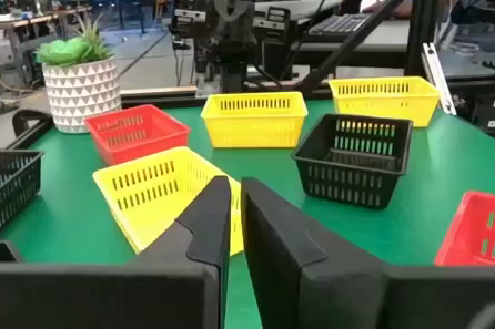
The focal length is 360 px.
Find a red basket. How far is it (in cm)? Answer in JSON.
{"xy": [138, 131], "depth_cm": 60.7}
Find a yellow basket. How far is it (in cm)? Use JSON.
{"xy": [254, 120], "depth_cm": 53.0}
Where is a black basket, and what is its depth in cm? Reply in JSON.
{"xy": [372, 157], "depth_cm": 48.5}
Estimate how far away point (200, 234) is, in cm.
6.9
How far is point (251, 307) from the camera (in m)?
0.282
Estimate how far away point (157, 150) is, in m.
0.475
